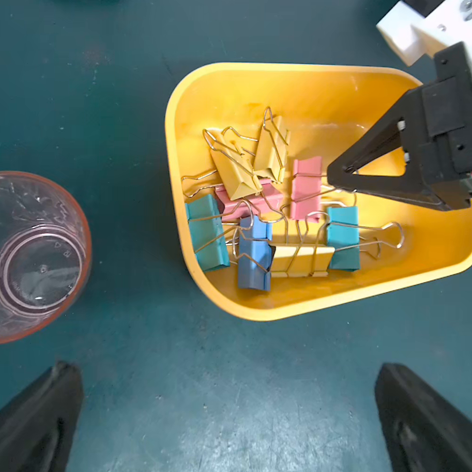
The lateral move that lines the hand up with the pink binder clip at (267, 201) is 30 mm to the right.
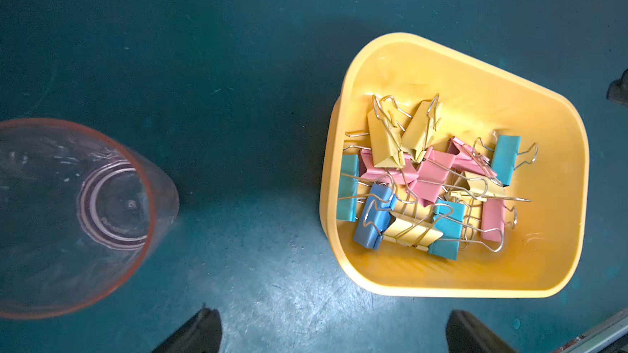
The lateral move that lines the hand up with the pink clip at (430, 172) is 88 mm to the right.
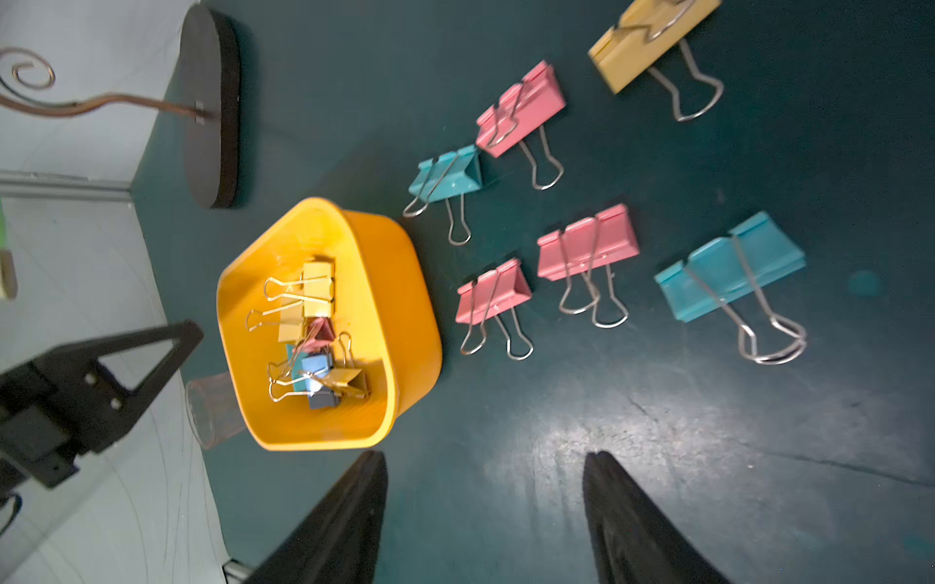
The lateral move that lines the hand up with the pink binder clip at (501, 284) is 15 mm to the right.
